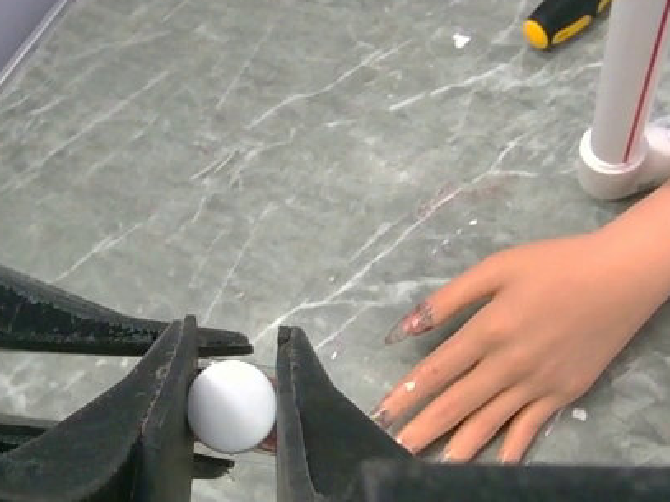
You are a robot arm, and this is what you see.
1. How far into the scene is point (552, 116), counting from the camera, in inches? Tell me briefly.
The range from the camera to point (552, 116) is 18 inches.
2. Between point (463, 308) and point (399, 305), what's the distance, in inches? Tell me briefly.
From point (463, 308) to point (399, 305) it is 2 inches.
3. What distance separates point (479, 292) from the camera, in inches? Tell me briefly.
In camera coordinates, point (479, 292) has a depth of 16 inches.
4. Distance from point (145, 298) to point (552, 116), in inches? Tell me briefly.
Measured point to point, point (552, 116) and point (145, 298) are 12 inches apart.
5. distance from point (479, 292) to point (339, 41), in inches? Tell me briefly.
Measured in 3D, the distance from point (479, 292) to point (339, 41) is 9 inches.
